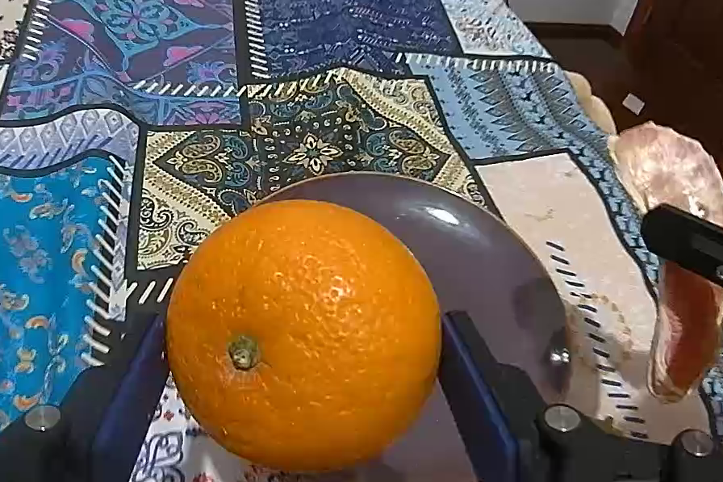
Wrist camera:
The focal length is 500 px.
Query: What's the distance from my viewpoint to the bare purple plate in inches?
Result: 10.6 inches
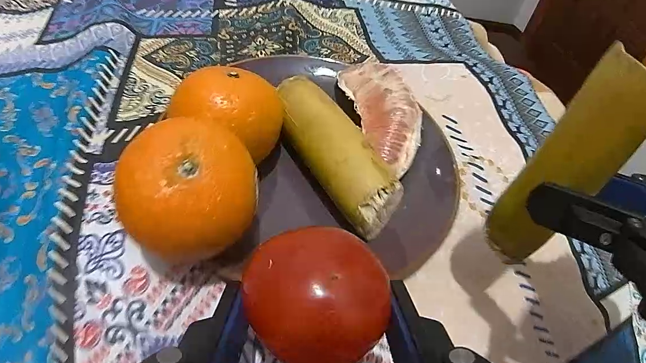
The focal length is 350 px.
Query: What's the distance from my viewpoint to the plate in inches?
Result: 8.0 inches
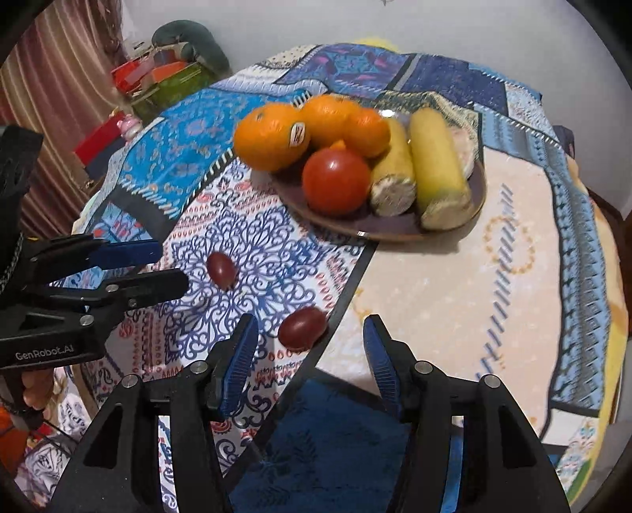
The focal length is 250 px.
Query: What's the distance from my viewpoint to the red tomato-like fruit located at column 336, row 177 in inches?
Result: 5.6 inches
